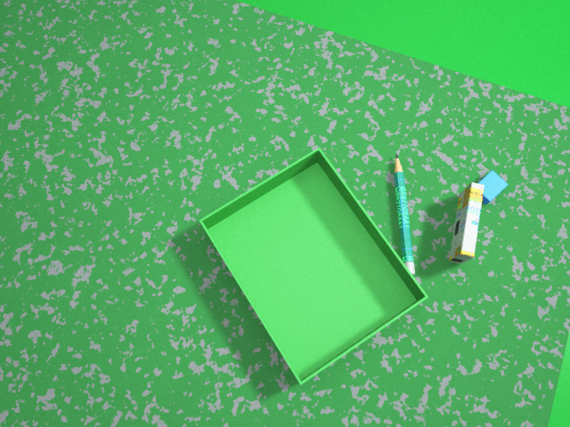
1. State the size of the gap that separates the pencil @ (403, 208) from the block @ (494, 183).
about 6.9 centimetres
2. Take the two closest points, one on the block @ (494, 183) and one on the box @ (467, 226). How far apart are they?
about 0.4 centimetres
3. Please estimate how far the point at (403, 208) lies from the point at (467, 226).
about 6.5 centimetres
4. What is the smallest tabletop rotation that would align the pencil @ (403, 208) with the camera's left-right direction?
about 88 deg
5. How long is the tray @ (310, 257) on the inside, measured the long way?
about 17.7 centimetres
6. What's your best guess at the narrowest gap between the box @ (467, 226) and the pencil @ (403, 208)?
about 3.7 centimetres
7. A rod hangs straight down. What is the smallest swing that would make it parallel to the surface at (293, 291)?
about 90 deg
